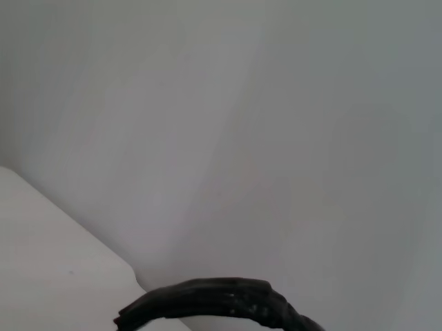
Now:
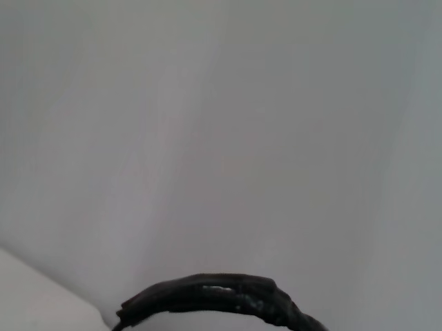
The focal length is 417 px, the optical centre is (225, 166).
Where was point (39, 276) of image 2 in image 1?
[79, 231]
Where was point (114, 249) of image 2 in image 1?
[153, 214]
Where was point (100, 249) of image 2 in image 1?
[140, 213]
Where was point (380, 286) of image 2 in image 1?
[429, 286]
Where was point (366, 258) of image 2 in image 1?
[416, 255]
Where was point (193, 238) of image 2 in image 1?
[233, 212]
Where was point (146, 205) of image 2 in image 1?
[188, 174]
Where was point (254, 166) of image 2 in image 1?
[305, 145]
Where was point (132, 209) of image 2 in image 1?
[174, 176]
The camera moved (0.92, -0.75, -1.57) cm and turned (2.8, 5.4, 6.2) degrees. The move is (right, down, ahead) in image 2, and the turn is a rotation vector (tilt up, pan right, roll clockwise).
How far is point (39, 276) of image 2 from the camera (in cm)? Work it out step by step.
Match in image 1: (79, 231)
Lens distortion: small
With the camera's turn undone = (79, 231) rotated by (-2.8, -5.4, -6.2) degrees = (41, 273)
Parallax in y = 273 - 276 = -3 px, too small to triangulate
Estimated depth ≈ 62.8 cm
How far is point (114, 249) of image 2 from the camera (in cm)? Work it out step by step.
Match in image 1: (153, 214)
Lens distortion: small
With the camera's turn undone = (153, 214) rotated by (-2.8, -5.4, -6.2) degrees = (118, 246)
Parallax in x = 118 - 114 = 4 px, too small to triangulate
Estimated depth ≈ 59.5 cm
